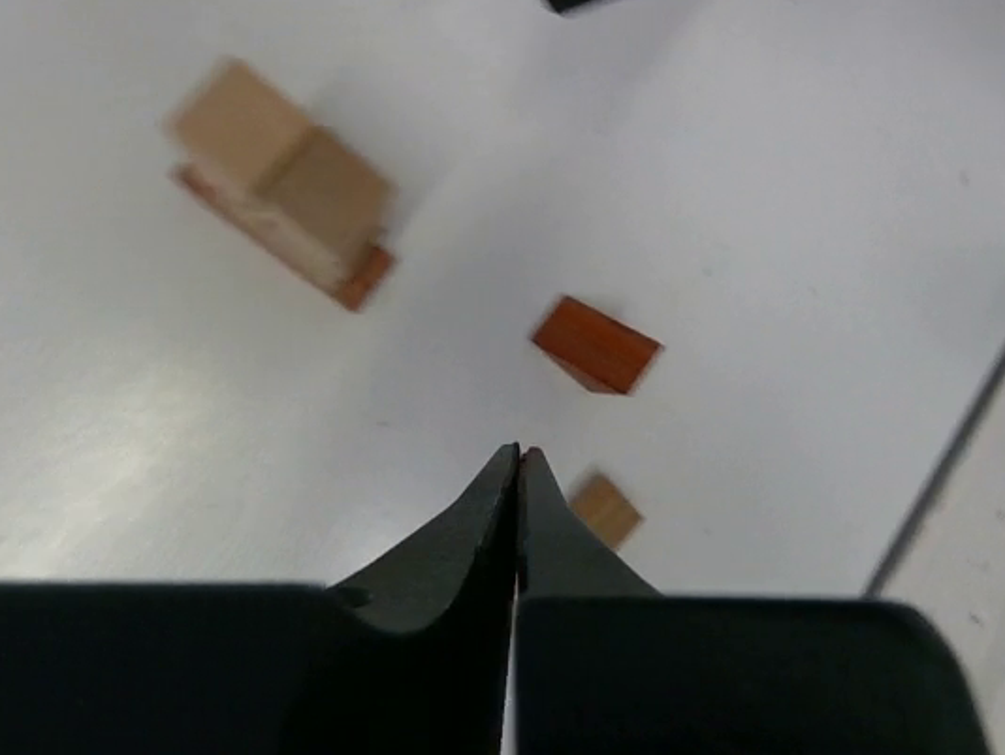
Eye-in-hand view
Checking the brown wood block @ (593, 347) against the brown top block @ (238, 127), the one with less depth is the brown top block.
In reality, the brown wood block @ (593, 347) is 3.3 cm wide.
